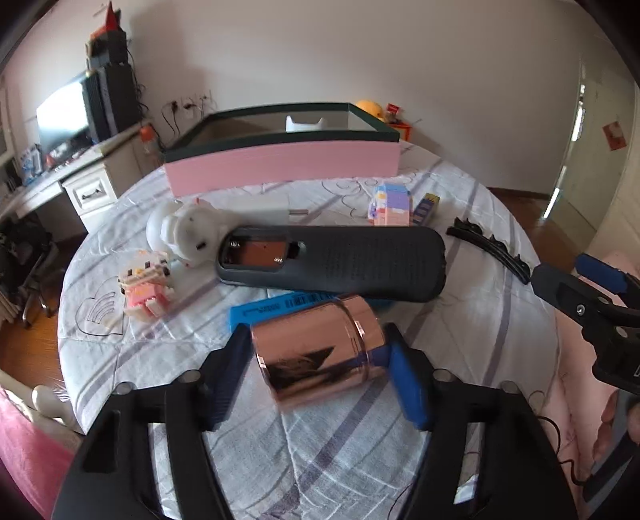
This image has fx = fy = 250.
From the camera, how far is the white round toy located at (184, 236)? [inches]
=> 5.9 in
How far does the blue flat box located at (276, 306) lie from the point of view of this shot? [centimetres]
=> 13.9 cm
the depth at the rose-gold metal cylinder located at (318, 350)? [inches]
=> 3.7 in
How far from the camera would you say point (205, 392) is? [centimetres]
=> 6.7 cm
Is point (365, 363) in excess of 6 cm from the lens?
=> yep
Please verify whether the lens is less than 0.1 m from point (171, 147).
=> nope
